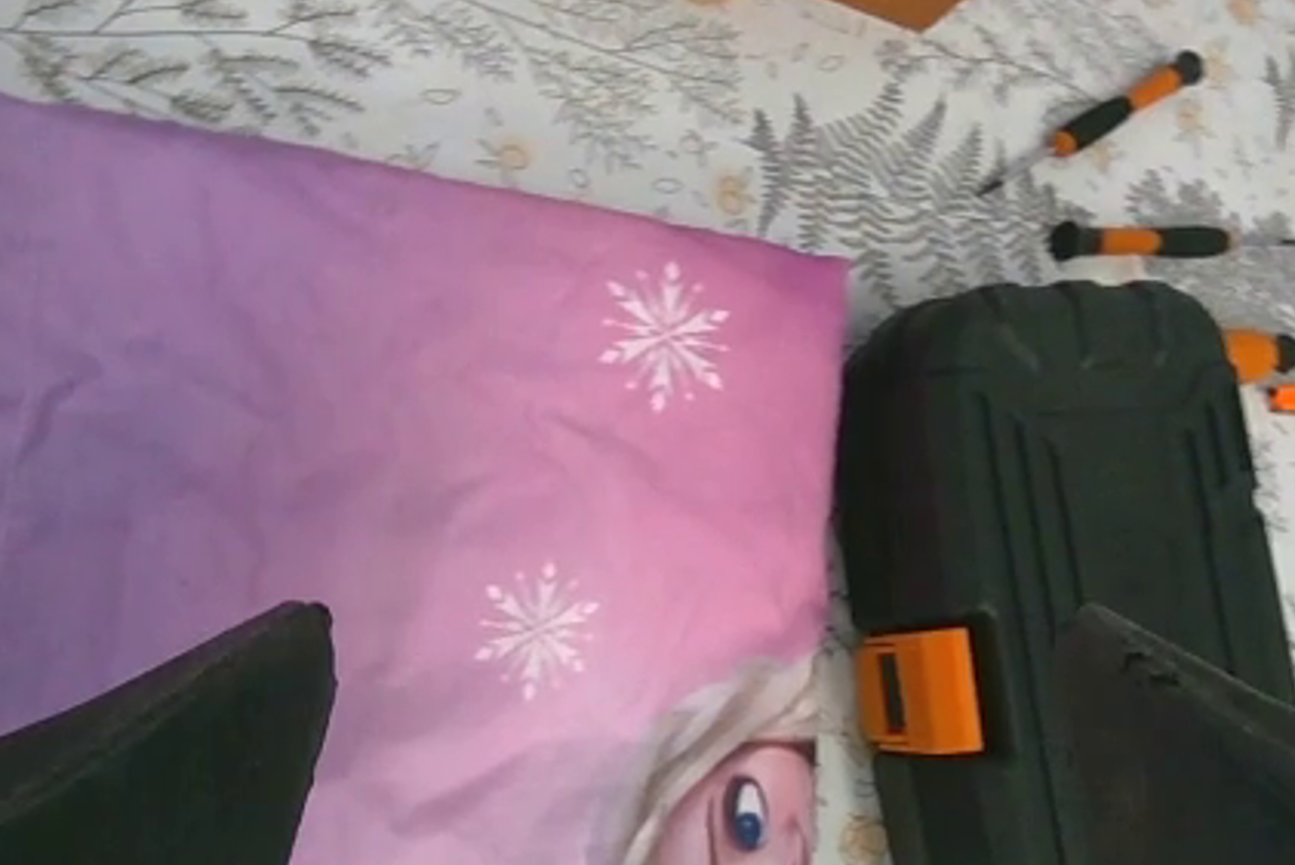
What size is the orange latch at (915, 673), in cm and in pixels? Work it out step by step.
True span ≈ 3.6 cm
Opposite edges: (911, 631), (923, 751)
Span in the image = √((923 - 911)² + (751 - 631)²) = 121 px
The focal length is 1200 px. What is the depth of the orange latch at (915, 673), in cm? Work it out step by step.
Distance from the camera = focal length · true span / span in the image = 1200 · 3.6 / 121 = 35.7 cm
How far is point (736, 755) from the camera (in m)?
0.34
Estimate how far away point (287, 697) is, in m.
0.13
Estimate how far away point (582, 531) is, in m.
0.33
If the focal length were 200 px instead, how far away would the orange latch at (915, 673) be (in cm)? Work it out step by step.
Distance from the camera = focal length · true span / span in the image = 200 · 3.6 / 121 = 6.0 cm
